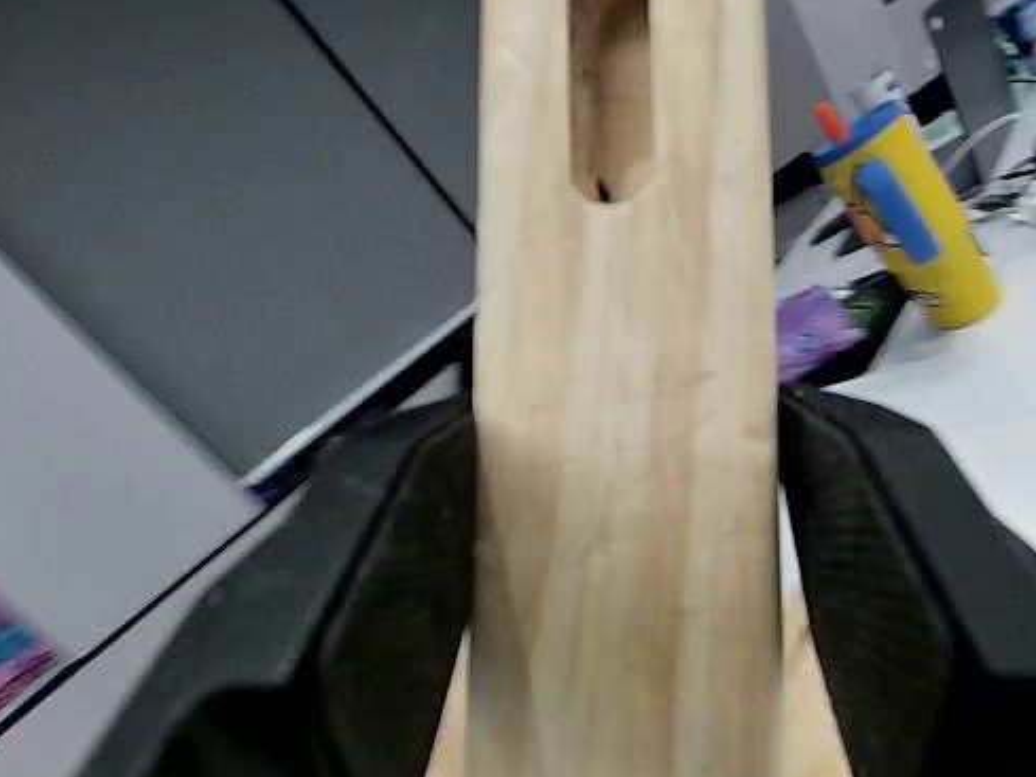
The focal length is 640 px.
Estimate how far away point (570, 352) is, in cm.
8.4
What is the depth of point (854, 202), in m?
0.587
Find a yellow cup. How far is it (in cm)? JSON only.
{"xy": [899, 195], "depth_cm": 52.5}
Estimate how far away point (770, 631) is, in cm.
7.9
